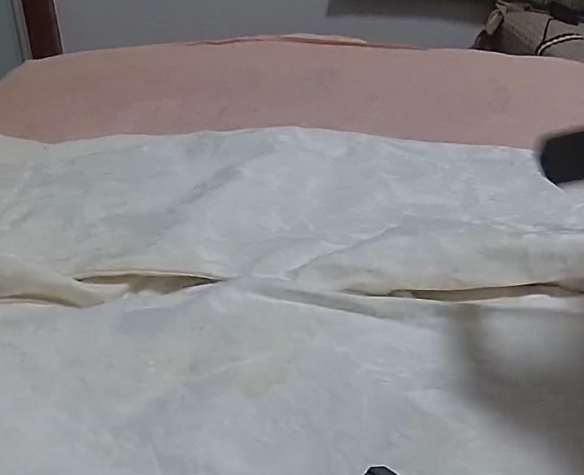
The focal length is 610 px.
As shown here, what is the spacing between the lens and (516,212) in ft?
1.201

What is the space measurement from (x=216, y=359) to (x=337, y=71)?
0.479 metres

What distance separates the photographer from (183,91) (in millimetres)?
582

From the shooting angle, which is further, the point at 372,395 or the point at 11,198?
the point at 11,198

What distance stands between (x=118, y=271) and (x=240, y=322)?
6.5 centimetres

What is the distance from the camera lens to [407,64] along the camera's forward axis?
2.233 ft

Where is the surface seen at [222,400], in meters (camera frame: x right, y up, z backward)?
(-0.025, -0.059, -0.215)

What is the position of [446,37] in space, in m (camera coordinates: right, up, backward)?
(0.406, 0.515, -1.465)

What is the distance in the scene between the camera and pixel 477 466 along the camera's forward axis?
205mm

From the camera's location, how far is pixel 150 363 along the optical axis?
224 millimetres

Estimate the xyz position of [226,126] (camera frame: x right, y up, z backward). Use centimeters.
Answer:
(-5.3, 9.4, -50.5)

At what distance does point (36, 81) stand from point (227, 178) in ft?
1.285

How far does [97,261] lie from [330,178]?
0.530 feet

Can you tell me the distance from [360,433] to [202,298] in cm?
8.8

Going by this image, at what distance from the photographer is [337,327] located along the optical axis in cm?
25.9

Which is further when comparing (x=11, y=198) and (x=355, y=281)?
(x=11, y=198)

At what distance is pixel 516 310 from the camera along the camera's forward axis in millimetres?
270

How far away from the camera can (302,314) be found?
0.862 ft

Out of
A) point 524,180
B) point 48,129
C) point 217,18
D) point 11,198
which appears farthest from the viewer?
point 217,18

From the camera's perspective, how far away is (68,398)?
21.1 centimetres

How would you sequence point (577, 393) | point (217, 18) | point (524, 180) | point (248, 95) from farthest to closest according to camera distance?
1. point (217, 18)
2. point (248, 95)
3. point (524, 180)
4. point (577, 393)

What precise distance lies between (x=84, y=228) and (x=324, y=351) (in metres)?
0.145

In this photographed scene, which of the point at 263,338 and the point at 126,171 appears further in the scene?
the point at 126,171
